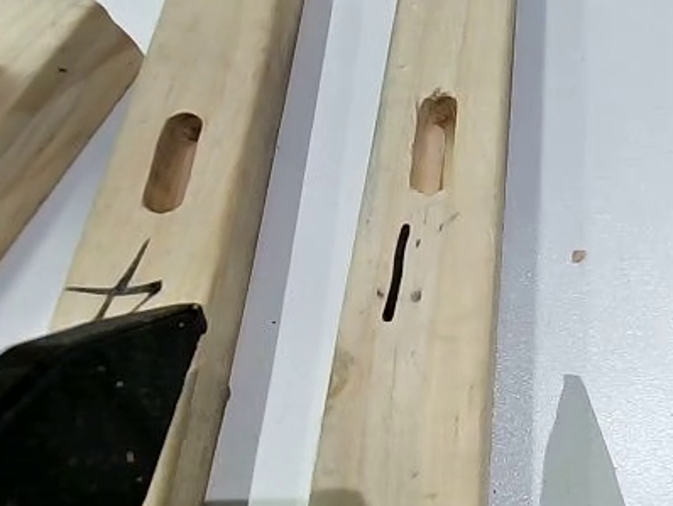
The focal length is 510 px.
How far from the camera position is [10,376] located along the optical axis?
72 millimetres

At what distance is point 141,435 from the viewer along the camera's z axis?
0.288 feet

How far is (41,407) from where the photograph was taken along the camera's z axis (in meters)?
0.069

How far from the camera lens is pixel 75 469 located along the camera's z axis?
73mm

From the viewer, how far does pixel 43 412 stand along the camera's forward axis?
0.228 feet
